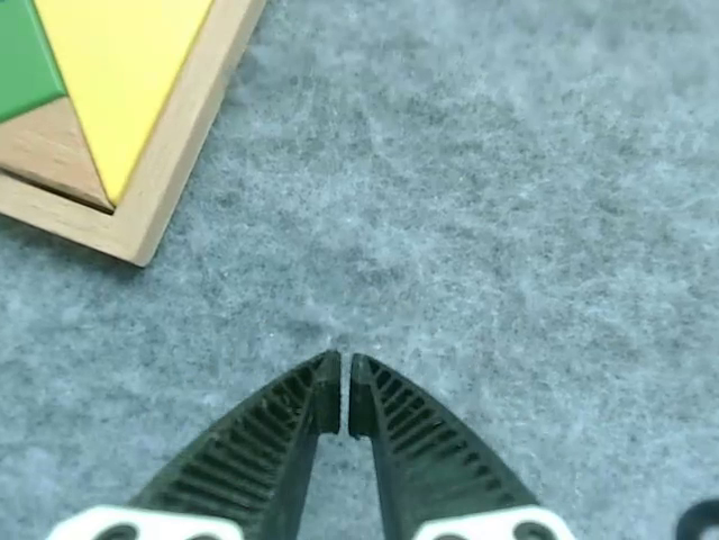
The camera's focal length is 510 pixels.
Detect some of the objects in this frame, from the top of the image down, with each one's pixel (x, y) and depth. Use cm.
1. yellow triangle block: [119, 63], 13.8 cm
2. green block: [30, 78], 13.6 cm
3. wooden puzzle tray: [108, 110], 13.5 cm
4. natural wood block: [45, 145], 13.3 cm
5. natural wood block: [158, 177], 13.3 cm

